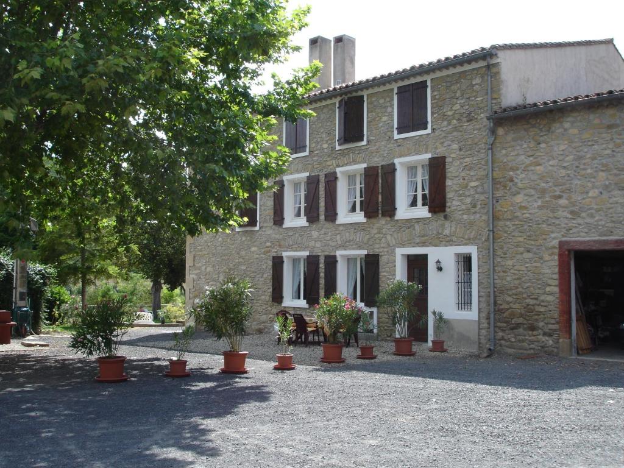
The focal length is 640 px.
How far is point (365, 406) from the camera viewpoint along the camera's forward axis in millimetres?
7562

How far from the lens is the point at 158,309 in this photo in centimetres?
3384

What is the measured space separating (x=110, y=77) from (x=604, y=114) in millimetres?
9459

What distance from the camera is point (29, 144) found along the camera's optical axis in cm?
859

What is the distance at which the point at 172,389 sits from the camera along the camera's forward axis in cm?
892

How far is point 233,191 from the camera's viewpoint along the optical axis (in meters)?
10.6

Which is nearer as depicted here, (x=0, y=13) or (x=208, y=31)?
(x=0, y=13)

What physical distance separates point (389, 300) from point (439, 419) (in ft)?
20.9

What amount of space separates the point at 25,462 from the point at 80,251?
16554 mm

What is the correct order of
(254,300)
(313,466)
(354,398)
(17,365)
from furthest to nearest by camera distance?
(254,300) > (17,365) > (354,398) > (313,466)

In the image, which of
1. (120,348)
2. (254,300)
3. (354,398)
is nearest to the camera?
(354,398)

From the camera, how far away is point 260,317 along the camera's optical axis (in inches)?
748

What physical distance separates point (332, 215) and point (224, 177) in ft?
25.3

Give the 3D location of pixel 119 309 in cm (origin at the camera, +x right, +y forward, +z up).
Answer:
(-292, 967, -114)

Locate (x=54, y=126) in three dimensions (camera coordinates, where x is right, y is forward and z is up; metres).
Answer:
(-3.77, 9.32, 1.57)

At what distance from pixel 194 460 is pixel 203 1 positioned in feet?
24.4

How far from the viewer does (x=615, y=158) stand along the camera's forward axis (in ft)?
40.5

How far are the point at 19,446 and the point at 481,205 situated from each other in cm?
1082

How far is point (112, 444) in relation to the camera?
18.9 feet

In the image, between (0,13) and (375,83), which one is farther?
(375,83)

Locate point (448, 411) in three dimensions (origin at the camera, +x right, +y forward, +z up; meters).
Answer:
(1.56, 7.25, -2.02)

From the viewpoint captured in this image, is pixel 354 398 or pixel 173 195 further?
pixel 173 195

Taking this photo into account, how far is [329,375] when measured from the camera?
1032 cm
